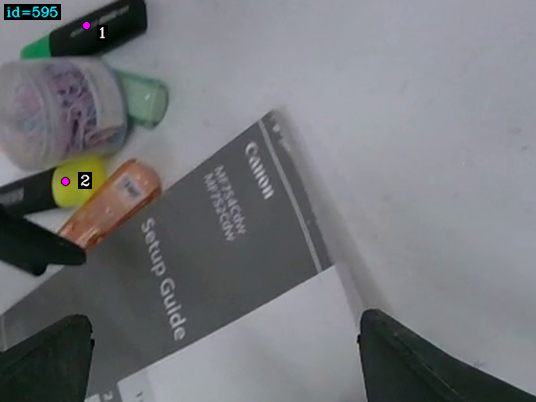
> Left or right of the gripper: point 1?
left
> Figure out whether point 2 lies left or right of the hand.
left
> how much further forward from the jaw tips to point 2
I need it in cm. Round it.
18 centimetres
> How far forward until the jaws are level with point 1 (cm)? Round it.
25 centimetres
